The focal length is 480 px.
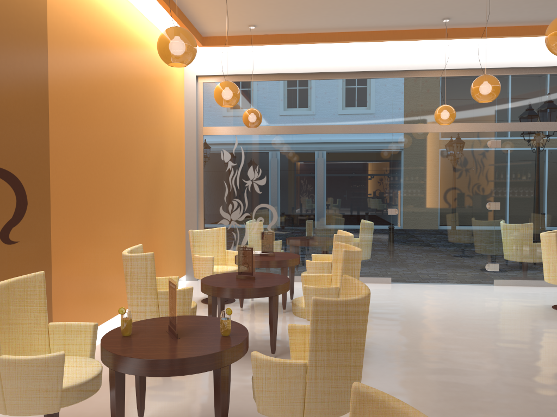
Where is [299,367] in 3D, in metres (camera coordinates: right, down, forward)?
(0.11, 0.81, 2.45)

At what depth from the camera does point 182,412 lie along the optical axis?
11.1 ft

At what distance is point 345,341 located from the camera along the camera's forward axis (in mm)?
2499

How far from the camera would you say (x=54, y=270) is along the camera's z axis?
170 inches

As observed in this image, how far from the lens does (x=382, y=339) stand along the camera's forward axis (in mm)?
5015

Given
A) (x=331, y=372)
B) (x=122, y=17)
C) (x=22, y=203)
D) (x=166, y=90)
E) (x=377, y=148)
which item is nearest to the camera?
(x=331, y=372)

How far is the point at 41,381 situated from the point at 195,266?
13.1 ft

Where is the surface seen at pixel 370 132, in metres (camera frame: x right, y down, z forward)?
(1.51, -1.25, 7.96)

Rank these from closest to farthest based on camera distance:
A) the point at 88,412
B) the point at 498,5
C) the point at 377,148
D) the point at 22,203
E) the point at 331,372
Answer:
1. the point at 331,372
2. the point at 88,412
3. the point at 22,203
4. the point at 498,5
5. the point at 377,148

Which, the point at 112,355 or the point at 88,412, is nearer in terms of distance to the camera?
the point at 112,355

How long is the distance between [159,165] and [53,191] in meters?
2.75

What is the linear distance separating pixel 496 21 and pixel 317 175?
11.4ft

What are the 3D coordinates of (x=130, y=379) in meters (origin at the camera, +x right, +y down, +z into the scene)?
(-1.21, 1.41, 3.95)

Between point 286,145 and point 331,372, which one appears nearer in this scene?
point 331,372

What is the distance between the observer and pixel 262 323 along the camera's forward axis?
5632 mm

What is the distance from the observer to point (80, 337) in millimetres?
3179

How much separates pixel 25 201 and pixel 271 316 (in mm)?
2306

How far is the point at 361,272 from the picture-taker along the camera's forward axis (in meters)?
8.07

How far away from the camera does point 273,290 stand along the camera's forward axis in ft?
14.5

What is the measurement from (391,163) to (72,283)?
5282 millimetres

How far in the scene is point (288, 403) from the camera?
249 cm

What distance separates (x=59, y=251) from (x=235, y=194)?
410cm

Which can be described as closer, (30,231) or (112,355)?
(112,355)
